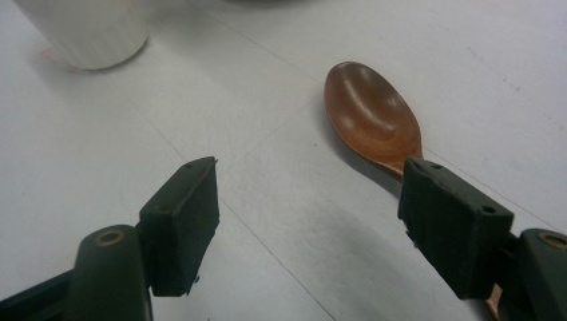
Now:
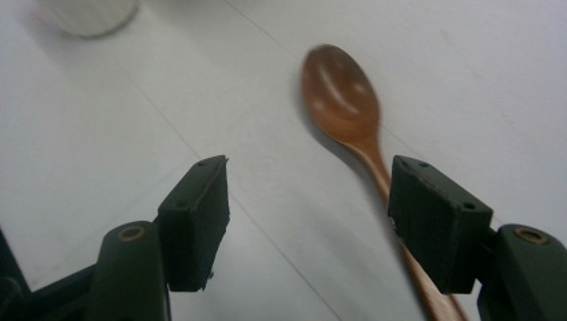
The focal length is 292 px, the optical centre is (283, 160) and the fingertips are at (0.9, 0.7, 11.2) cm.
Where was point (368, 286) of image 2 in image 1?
out of view
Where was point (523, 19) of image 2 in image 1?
[553, 33]
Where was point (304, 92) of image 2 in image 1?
[329, 113]
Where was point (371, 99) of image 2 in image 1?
[406, 116]
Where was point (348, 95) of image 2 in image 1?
[380, 112]
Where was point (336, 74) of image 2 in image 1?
[364, 90]
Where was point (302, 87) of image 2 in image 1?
[327, 108]
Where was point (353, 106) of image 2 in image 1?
[387, 123]
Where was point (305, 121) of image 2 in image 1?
[332, 143]
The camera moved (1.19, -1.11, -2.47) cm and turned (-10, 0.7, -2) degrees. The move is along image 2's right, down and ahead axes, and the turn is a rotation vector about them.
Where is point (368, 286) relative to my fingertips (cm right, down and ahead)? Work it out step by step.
Match in image 1: out of view, so can't triangulate
Depth by eye: about 14.1 cm
Right of the camera: about 4.2 cm
Down from the camera: about 6.2 cm
Offset = (right, down, depth) - fingertips = (4.2, 6.2, 14.1) - (0.9, 0.7, 11.2) = (3.3, 5.5, 2.9) cm
If I closed now, would that point be between the fingertips? no
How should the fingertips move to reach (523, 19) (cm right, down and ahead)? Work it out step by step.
Match in image 1: (553, 33)
Lens distortion: small
Corrected for the turn = (553, 33) rotated by (10, -0.7, 2) degrees = (577, -20)
Parallax in x = 577 - 523 = 54 px
Pixels from centre = 577 - 283 = 294 px
Depth = (focal length * move right - pixels from centre * move ahead) / parallax = (292 * 1.19 - 294 * (-2.47)) / 54 = (347.48 - (-726.18)) / 54 = 1073.66 / 54 = 19.9 cm
Right of the camera: about 16.6 cm
Down from the camera: about -9.6 cm
Offset = (right, down, depth) - fingertips = (16.6, -9.6, 19.9) - (0.9, 0.7, 11.2) = (15.7, -10.3, 8.7) cm
If I closed now, would that point be between the fingertips? no
